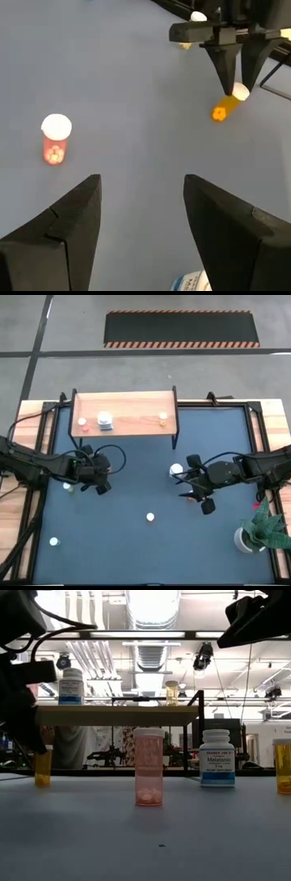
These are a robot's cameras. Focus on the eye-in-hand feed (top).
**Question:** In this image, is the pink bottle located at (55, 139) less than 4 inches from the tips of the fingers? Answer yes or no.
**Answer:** No.

